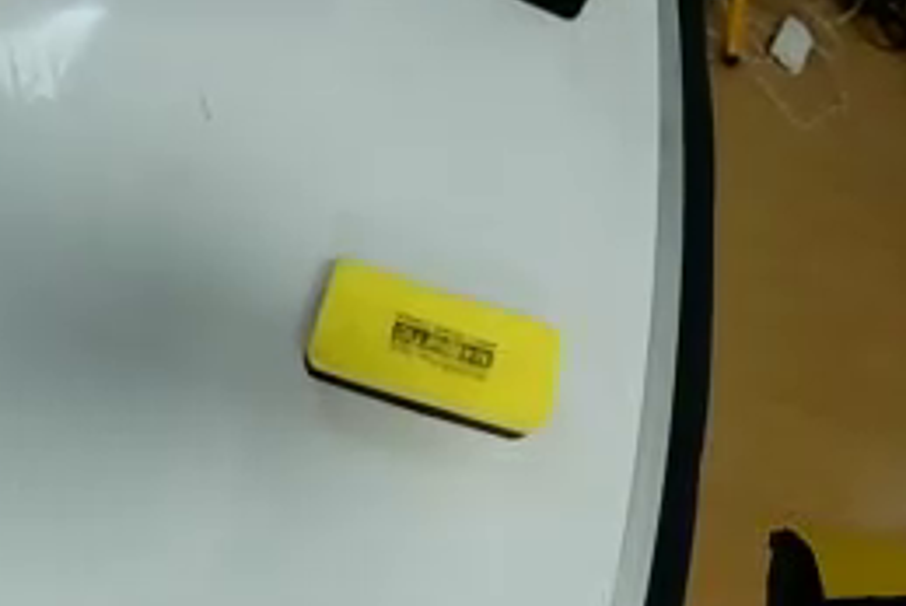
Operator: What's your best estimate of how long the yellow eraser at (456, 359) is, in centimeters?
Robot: around 10.6 cm
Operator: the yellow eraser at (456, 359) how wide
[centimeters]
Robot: around 5.1 cm
